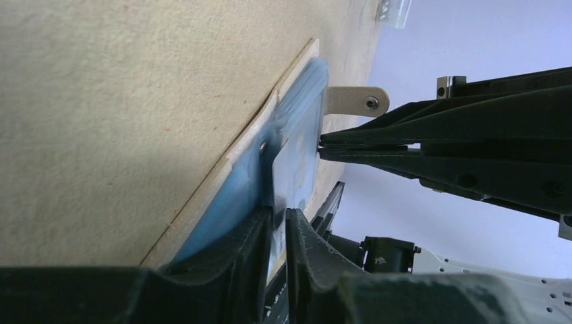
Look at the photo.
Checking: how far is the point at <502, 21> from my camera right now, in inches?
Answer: 23.6 inches
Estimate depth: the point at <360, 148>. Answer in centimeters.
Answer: 18.1 centimeters
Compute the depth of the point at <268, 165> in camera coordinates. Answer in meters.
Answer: 0.142 meters
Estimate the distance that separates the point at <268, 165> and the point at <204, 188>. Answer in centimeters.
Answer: 4.4 centimeters
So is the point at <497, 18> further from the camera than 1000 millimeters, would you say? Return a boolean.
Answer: false
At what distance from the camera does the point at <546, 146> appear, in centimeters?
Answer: 13.1 centimeters
